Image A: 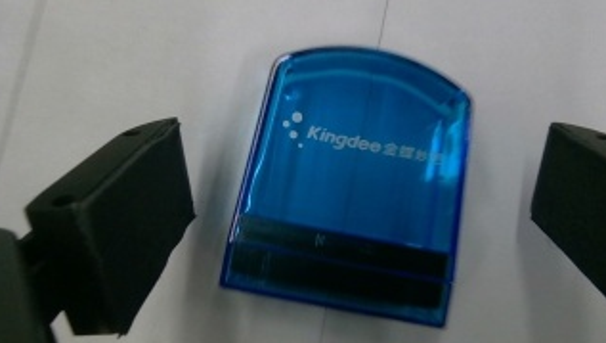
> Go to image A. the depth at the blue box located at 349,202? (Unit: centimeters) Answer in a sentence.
Measured from the camera, the blue box located at 349,202 is 9.2 cm away.
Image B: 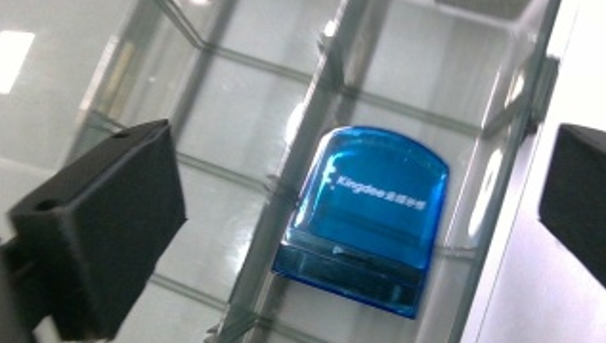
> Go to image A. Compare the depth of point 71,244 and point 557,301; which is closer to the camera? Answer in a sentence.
Between point 71,244 and point 557,301, the one closer to the camera is point 71,244.
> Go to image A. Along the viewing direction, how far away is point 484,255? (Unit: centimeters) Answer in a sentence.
The image puts point 484,255 at a depth of 11.0 cm.
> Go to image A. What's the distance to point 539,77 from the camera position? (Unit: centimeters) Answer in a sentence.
The estimated depth of point 539,77 from the camera is 11.5 cm.
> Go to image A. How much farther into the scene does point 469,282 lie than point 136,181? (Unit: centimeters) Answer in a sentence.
With point 136,181 set to zero depth, point 469,282 sits at 3.3 cm.
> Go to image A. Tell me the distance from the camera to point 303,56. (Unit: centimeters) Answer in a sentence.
The z-distance from the camera to point 303,56 is 9.9 cm.
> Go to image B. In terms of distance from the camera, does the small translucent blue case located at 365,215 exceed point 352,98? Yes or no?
no
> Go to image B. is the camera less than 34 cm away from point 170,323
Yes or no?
yes
